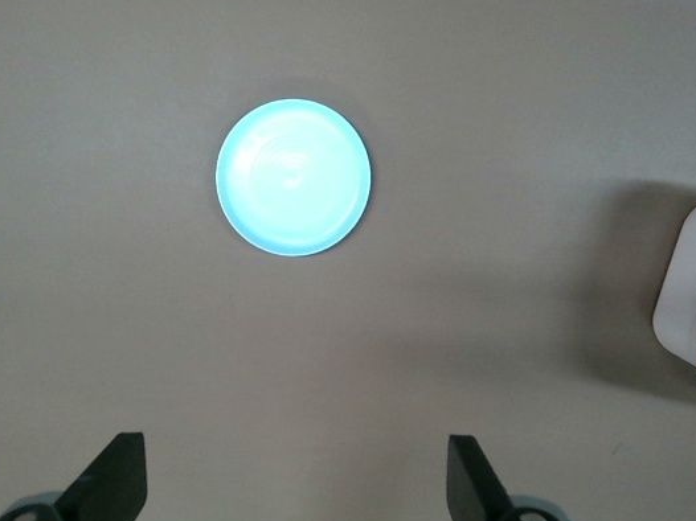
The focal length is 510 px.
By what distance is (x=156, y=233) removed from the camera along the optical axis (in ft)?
2.098

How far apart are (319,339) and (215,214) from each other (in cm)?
20.5

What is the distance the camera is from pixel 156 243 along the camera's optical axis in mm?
641

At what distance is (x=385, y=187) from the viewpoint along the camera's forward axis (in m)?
0.630

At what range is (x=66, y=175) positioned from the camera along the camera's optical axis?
632mm

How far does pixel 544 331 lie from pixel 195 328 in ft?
1.454

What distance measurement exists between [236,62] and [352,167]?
7.42 inches

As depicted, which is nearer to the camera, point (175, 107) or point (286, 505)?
point (175, 107)

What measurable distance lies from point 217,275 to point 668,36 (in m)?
0.604

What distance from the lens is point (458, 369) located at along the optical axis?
65.6 cm

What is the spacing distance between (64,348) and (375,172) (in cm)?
46.6

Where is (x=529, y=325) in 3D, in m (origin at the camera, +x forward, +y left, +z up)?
(0.648, -0.227, -0.082)

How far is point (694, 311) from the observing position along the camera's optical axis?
54.4 centimetres

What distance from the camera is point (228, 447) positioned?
0.672 meters

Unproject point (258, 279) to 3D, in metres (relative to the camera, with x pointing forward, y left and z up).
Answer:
(0.645, 0.113, -0.024)

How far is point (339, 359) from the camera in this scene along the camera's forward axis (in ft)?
2.151

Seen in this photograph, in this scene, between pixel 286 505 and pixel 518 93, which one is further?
pixel 286 505

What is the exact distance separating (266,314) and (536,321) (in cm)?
33.9

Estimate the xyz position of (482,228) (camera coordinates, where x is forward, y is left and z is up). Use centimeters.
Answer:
(63.4, -16.4, 3.9)

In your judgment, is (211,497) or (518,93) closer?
(518,93)

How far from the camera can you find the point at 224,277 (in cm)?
64.5
